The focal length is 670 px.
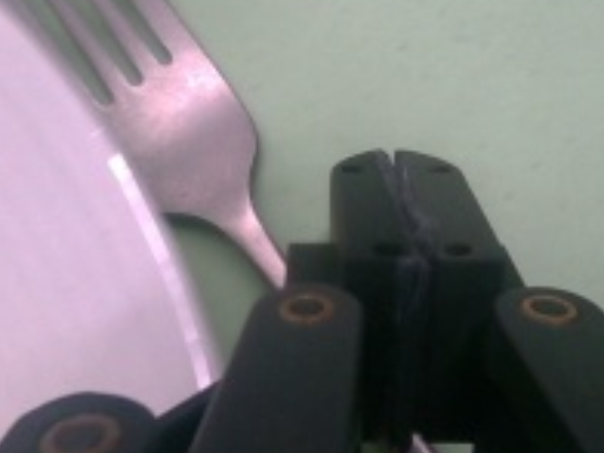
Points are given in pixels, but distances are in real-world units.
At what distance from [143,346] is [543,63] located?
8.0 cm

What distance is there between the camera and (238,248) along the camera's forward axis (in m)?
0.11

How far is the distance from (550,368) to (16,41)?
7.1 centimetres

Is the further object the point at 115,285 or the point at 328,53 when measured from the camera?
the point at 328,53

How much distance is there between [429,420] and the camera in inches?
3.35

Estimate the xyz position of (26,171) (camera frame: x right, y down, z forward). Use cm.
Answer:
(-3.3, -0.6, 8.2)

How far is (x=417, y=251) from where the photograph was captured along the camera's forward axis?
8.4 centimetres

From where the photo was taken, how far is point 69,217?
0.08m

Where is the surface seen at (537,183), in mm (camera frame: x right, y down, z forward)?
(40, -7, 111)

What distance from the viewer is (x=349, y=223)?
89 millimetres

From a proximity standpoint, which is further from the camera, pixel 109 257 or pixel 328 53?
pixel 328 53

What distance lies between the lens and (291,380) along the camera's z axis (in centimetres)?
6.6

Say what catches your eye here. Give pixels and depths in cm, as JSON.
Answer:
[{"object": "metal fork", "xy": [195, 121], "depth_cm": 11.3}]

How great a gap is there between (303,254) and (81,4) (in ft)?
0.20

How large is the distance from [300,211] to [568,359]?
0.05m

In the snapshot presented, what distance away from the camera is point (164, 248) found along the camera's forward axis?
0.260ft

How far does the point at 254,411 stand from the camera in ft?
0.20

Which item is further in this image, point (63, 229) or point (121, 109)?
point (121, 109)
